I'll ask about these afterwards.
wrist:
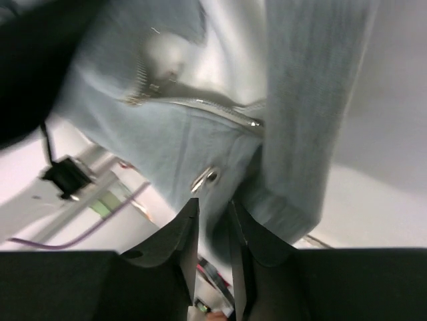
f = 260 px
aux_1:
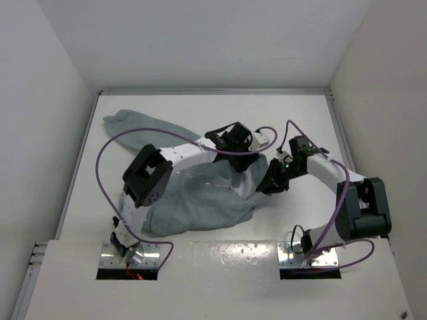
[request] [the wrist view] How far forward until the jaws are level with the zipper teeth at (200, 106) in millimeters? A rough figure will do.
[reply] 76 mm.
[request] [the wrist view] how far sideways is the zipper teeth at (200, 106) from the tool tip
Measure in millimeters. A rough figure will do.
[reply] 10 mm left.
